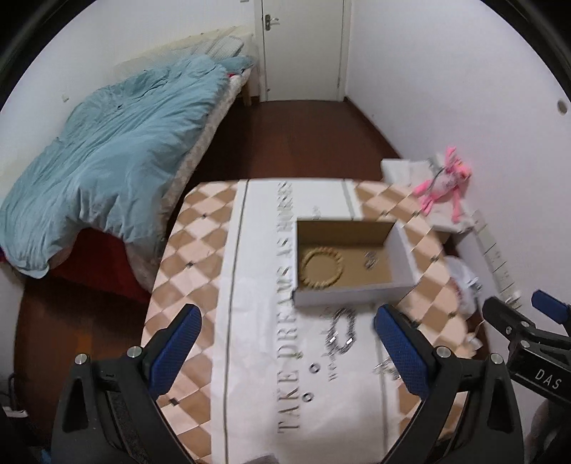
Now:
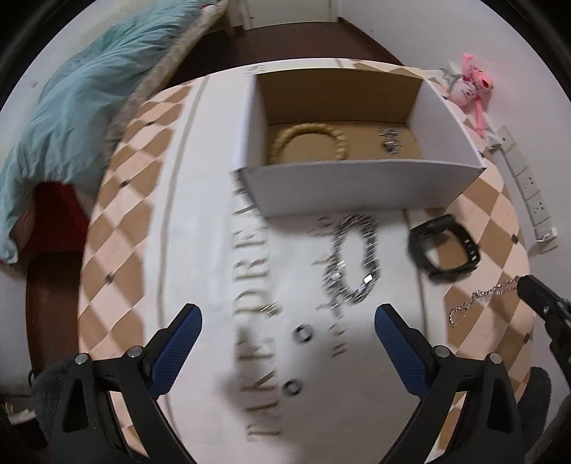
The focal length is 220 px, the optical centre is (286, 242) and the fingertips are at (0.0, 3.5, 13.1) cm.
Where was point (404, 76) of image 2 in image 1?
[383, 222]
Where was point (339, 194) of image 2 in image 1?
[337, 300]
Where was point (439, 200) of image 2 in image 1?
[394, 298]
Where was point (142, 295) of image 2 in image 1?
[211, 344]
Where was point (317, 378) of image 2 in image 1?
[321, 392]
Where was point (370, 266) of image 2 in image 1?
[351, 334]
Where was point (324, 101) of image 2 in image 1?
[333, 236]
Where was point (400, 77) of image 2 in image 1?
[380, 224]
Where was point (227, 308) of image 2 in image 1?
[273, 354]
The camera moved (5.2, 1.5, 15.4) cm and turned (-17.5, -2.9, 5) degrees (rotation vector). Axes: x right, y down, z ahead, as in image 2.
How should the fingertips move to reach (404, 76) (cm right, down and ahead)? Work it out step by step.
Match in image 1: (383, 222)
Lens distortion: too large to triangulate
Estimated depth: about 14.5 cm
Right of the camera: about 11.5 cm
Down from the camera: about -16.3 cm
From the fingertips = (right, down, depth) - fingertips = (11.5, -16.3, 14.5) - (0.0, 3.5, 13.1) = (11.5, -19.8, 1.4) cm
Would the fingertips close on that exact spot? no
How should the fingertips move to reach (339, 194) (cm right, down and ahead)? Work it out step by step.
Match in image 1: (337, 300)
Lens distortion: too large to triangulate
Estimated depth: about 14.8 cm
Right of the camera: about 3.7 cm
Down from the camera: about -3.4 cm
From the fingertips = (right, down, depth) - fingertips = (3.7, -3.4, 14.8) - (0.0, 3.5, 13.1) = (3.7, -6.9, 1.7) cm
Would the fingertips close on that exact spot? no
